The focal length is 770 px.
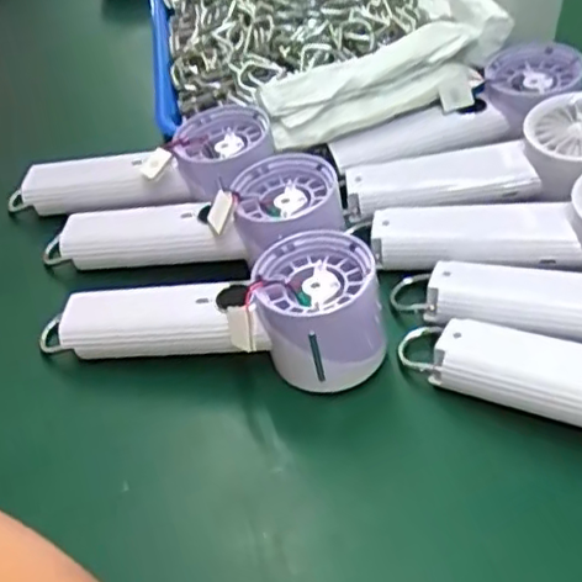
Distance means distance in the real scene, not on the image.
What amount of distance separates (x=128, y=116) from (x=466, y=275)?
0.801m

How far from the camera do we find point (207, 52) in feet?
2.011

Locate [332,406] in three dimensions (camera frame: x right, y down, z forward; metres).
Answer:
(0.022, 0.062, 0.413)

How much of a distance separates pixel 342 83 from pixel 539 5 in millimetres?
148

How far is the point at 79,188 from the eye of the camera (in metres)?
0.511

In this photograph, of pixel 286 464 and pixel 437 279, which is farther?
pixel 437 279

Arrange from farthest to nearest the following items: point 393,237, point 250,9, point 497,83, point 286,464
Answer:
point 250,9 → point 497,83 → point 393,237 → point 286,464

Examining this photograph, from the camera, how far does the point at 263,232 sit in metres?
0.425

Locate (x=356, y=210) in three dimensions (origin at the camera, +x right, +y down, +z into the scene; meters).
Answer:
(0.042, -0.052, 0.500)

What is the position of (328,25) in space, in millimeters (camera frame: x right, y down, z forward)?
(30, -217, 625)

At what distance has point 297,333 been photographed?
1.249ft

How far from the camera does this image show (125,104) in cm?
108.1

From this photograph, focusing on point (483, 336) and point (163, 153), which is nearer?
point (483, 336)

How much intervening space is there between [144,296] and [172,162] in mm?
93

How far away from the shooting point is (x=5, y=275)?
495 mm

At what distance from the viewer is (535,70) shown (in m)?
0.539

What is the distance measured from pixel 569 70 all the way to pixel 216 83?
9.79 inches

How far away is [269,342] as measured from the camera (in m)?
0.396

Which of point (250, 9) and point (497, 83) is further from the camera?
point (250, 9)

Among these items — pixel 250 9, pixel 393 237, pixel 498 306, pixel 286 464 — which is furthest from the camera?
pixel 250 9

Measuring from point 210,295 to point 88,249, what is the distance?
110mm

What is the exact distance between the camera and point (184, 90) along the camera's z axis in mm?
597

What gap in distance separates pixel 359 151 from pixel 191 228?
140 millimetres
